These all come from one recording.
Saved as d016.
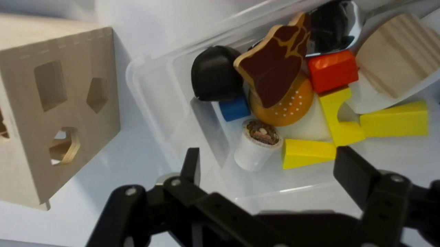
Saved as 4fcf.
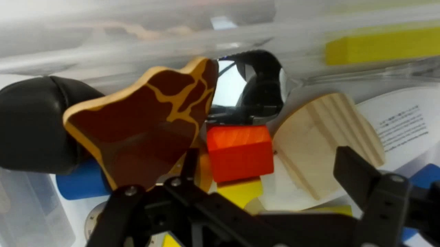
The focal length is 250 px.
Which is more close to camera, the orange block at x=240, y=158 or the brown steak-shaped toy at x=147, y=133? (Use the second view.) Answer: The brown steak-shaped toy is closest.
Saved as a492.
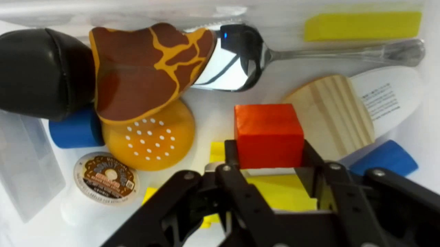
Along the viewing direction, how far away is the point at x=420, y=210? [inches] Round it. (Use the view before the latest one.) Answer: The depth is 4 inches.
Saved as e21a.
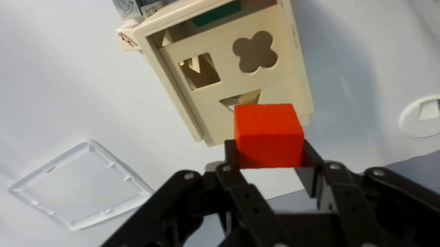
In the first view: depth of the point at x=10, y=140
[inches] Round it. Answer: It's roughly 8 inches from the lens.
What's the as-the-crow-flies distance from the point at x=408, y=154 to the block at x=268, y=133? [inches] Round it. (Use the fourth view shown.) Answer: The distance is about 17 inches.
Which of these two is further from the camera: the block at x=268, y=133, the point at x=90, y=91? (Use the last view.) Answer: The point at x=90, y=91 sits farther back.
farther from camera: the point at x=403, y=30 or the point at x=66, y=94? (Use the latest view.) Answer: The point at x=66, y=94 is deeper.
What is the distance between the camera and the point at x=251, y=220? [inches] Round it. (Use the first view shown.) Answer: Looks like 3 inches.
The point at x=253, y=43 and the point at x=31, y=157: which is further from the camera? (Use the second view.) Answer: The point at x=253, y=43 is farther.
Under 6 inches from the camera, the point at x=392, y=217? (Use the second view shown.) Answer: yes
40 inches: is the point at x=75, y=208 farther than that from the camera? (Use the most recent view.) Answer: no
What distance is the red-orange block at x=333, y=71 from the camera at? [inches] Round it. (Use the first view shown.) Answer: About 10 inches from the camera.
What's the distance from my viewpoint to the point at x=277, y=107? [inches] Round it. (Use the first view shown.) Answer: I'd say 11 inches.
